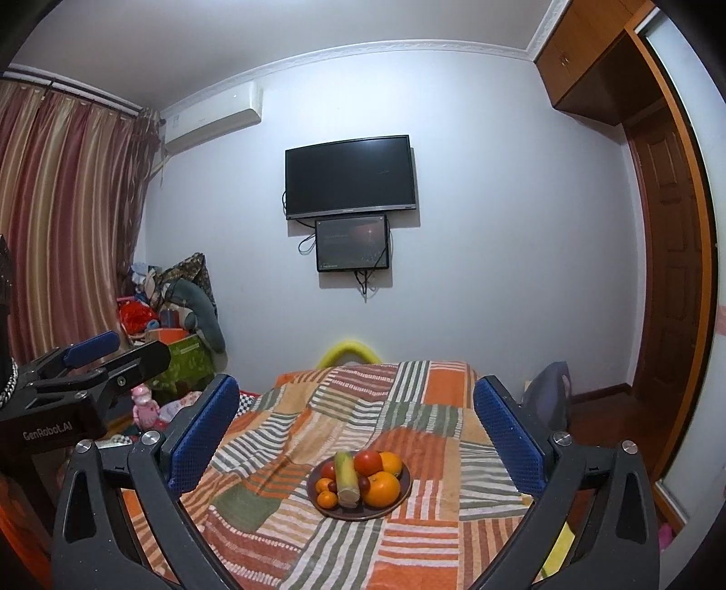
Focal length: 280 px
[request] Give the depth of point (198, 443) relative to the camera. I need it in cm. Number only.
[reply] 8.1
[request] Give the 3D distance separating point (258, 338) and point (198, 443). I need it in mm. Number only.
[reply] 1711
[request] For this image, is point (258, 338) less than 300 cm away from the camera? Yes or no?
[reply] yes
